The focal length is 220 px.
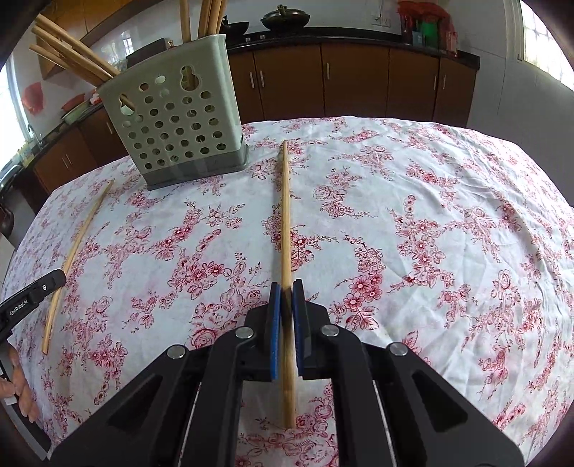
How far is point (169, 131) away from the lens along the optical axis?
17.7 centimetres

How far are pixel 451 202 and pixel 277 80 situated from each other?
1.24 m

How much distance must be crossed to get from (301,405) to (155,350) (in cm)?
9.5

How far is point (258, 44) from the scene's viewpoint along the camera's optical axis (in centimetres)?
87.1

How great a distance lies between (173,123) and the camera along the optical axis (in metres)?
0.17

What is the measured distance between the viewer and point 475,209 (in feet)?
0.52

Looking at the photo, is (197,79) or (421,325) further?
(197,79)

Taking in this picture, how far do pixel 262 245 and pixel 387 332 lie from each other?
101 millimetres

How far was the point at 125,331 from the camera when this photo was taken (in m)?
0.12

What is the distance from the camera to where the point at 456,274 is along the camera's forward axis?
0.12 metres

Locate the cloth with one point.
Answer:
(98, 263)

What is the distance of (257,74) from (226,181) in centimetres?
117.5

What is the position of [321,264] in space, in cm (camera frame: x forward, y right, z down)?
(14.1, 2.3, 2.0)

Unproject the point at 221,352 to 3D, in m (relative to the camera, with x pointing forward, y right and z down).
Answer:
(0.066, -0.022, 0.041)

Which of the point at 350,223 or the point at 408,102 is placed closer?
the point at 350,223

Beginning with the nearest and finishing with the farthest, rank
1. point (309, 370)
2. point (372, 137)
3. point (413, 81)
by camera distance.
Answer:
point (309, 370)
point (372, 137)
point (413, 81)

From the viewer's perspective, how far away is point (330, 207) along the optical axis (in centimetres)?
17.5

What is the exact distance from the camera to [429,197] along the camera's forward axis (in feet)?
0.57
